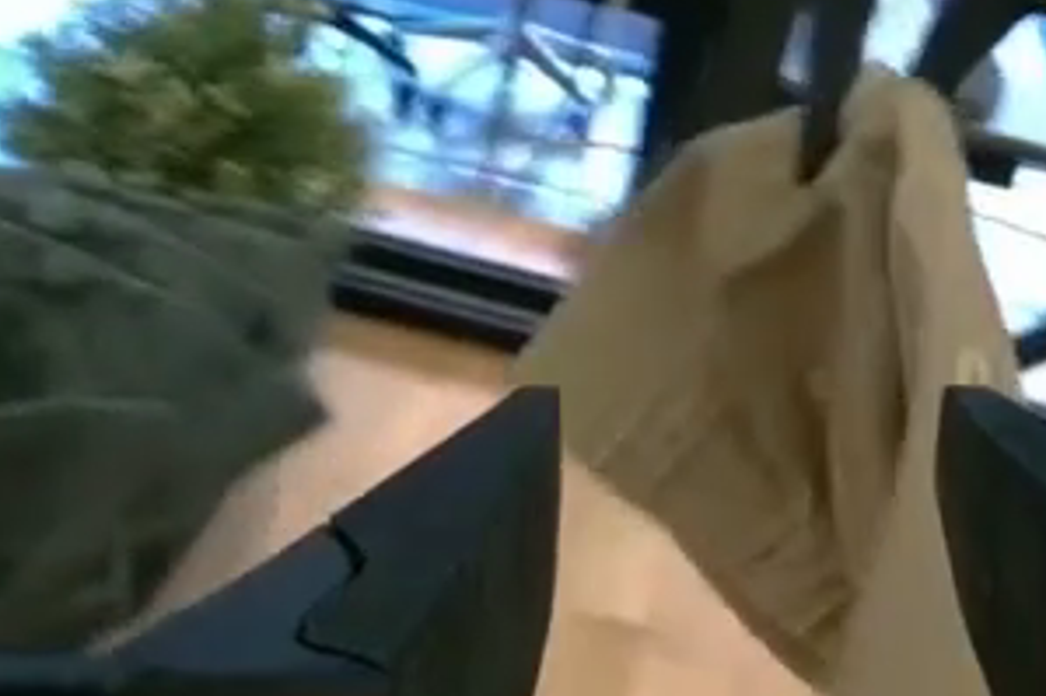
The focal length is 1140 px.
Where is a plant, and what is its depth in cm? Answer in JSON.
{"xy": [176, 103], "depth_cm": 52.4}
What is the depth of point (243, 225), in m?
0.48
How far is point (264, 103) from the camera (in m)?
0.56
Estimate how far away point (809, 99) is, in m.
0.22
